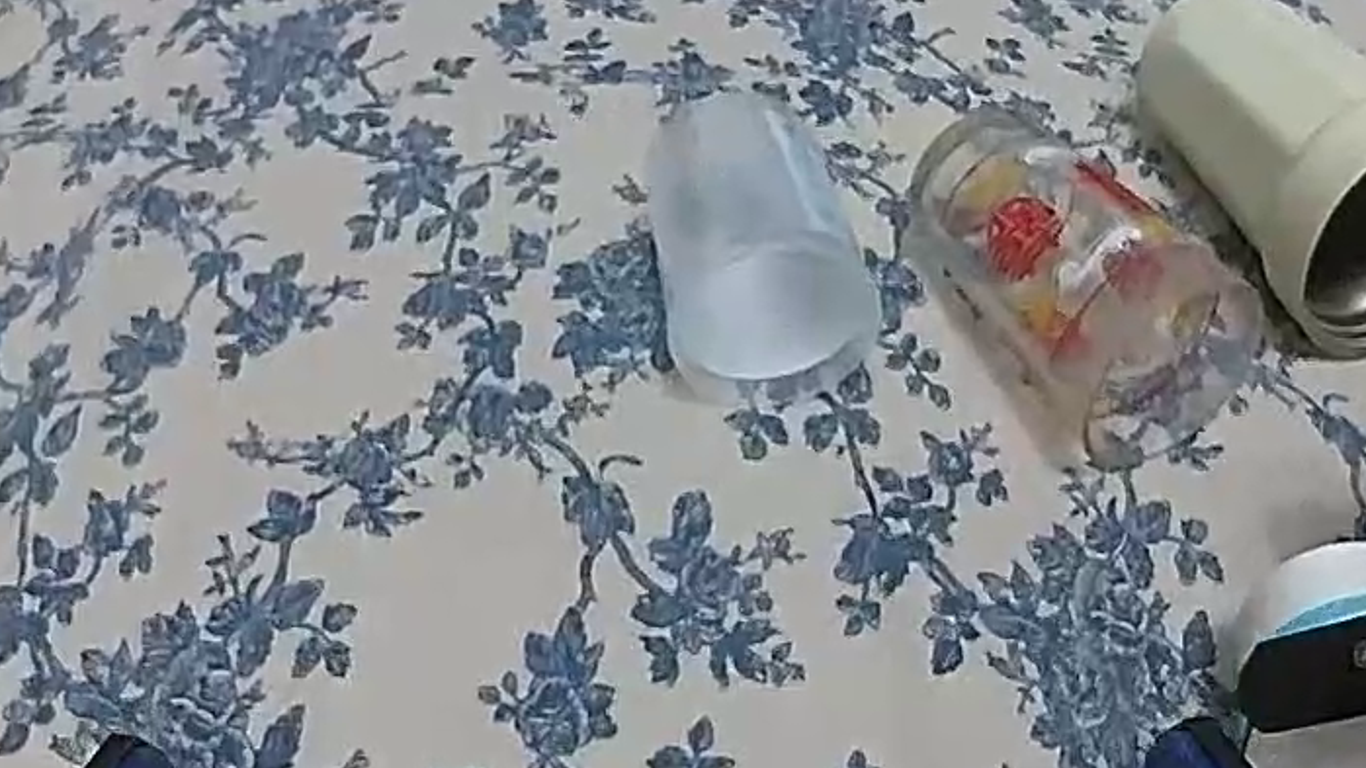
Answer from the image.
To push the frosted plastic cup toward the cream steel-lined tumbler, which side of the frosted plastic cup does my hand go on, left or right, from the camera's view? left
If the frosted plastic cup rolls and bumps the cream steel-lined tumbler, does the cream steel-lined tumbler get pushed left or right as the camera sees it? right
